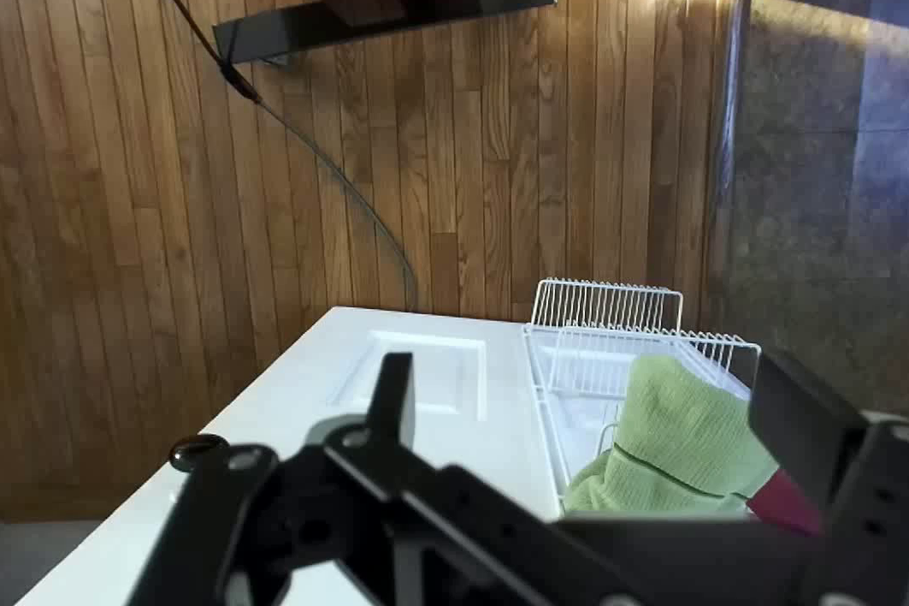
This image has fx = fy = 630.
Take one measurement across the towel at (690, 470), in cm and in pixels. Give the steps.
True size ≈ 12.4 cm
Edge pixels: (616, 432), (746, 499)
Size in pixels = √((746 − 616)² + (499 − 432)²) = 146 px
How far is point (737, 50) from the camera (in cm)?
119.1
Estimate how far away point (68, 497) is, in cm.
153.0
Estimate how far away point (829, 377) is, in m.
1.301
